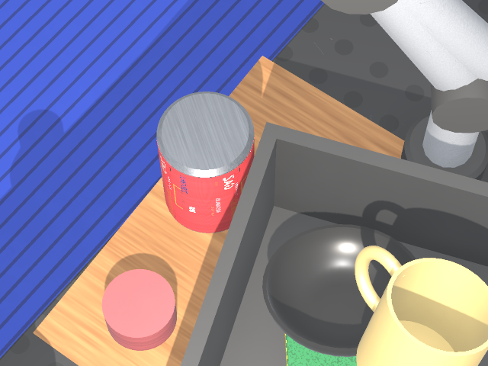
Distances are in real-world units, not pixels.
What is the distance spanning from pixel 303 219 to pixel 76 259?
78.4cm

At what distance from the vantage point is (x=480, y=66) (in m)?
0.887

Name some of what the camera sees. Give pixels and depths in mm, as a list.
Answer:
- mug (425,310): 893 mm
- cylinder (139,309): 962 mm

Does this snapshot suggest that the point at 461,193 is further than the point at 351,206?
No

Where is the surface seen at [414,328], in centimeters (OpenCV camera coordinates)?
(12.3, 10.5, 90.1)

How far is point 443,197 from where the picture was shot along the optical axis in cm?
92.7

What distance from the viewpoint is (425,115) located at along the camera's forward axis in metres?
1.035

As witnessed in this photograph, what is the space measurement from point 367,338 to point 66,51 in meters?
1.149

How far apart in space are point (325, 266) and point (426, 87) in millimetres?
205

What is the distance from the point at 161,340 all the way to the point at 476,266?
26.0 cm

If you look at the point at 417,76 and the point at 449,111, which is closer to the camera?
the point at 449,111

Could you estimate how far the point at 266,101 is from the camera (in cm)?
107.9

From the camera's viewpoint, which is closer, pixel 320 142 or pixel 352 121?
pixel 320 142

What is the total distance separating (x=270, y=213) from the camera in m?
1.021

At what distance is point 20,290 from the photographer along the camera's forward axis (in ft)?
5.681

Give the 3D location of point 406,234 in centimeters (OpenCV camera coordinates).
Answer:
(13.0, 4.1, 100.1)

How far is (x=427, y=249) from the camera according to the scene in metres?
1.013

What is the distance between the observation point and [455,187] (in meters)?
0.908
